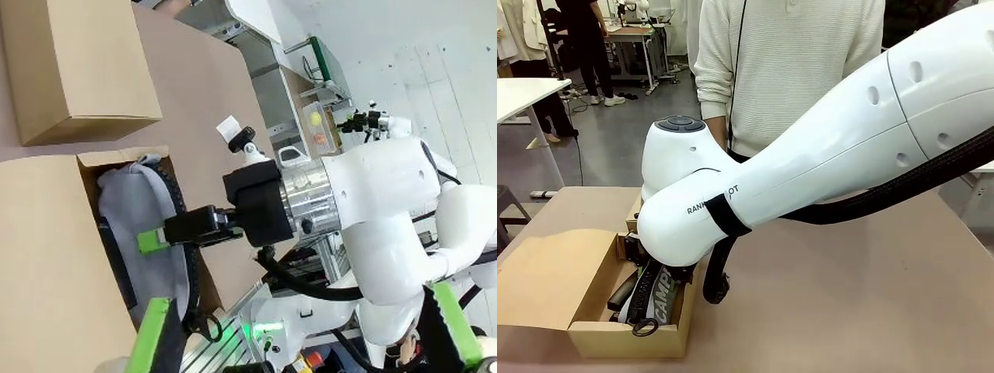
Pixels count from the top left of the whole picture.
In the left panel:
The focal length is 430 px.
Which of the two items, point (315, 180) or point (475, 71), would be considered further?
point (475, 71)

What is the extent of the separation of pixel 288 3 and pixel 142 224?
3182mm

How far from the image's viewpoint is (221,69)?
104.0 centimetres

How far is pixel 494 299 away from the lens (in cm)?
313.8

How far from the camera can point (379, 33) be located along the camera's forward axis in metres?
3.209

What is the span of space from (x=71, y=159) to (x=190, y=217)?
140 mm

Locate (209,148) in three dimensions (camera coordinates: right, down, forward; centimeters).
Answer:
(-8.1, -7.6, 86.2)

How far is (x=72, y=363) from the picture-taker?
1.017 ft

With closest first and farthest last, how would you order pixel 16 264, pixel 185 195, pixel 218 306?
pixel 16 264
pixel 218 306
pixel 185 195

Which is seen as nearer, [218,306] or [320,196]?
[320,196]

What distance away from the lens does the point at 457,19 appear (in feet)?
9.765

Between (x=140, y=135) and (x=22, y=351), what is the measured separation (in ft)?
1.429

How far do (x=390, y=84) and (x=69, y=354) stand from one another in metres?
3.342

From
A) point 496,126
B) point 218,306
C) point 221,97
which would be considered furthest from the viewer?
point 496,126

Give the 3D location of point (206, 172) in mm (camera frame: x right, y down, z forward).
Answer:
(-81, -27, 826)

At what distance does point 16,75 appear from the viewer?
41.9 centimetres

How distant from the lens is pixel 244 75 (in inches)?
46.91

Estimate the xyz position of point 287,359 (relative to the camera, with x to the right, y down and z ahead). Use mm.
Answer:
(97, 458, 1062)

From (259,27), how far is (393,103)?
6.731 ft

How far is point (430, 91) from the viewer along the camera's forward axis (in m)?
3.139

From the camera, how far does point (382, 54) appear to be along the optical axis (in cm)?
323.0

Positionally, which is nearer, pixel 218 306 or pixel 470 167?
pixel 218 306

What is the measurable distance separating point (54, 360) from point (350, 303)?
836 mm
